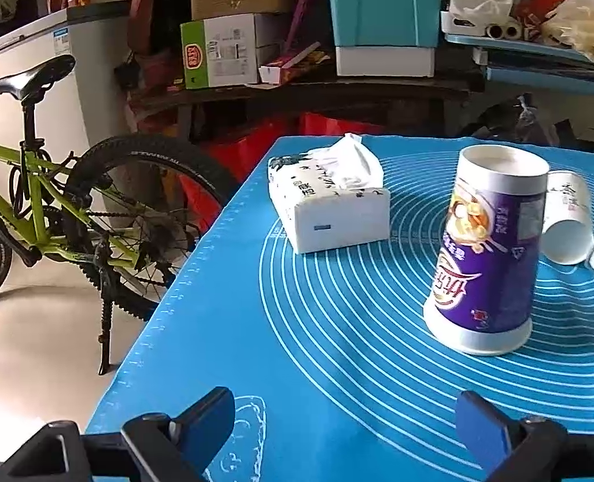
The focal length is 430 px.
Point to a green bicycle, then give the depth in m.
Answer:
[29,193], 0.887 m

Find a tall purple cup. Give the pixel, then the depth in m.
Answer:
(486, 256), 0.246 m

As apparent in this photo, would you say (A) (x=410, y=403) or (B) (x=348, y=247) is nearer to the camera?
(A) (x=410, y=403)

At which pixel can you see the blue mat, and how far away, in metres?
[347,355], 0.287 metres

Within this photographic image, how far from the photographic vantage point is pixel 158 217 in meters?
0.912

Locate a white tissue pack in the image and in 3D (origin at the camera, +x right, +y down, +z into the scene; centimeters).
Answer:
(330, 201), at (2.9, -3.5, 38.2)

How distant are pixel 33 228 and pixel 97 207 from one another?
0.807 feet

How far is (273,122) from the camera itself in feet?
4.436

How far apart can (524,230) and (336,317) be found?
152 millimetres

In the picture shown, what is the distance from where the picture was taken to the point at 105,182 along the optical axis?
0.895 m

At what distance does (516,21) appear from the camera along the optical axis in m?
0.958

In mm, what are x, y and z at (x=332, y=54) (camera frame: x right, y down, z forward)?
(94, -568, 1223)

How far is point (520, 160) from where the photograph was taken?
0.800ft

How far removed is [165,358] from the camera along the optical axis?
30.2 centimetres

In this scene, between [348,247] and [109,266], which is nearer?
[348,247]

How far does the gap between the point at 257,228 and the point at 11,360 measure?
1.043m

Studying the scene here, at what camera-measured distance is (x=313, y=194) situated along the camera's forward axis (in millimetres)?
383

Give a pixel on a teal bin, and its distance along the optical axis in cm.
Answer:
(382, 2), 103.9 cm

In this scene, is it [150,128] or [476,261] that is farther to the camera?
[150,128]

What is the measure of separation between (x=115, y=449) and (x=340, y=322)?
0.241 meters

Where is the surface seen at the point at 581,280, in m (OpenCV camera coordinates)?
(0.255, 0.029, 0.329)

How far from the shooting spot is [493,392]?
242 millimetres
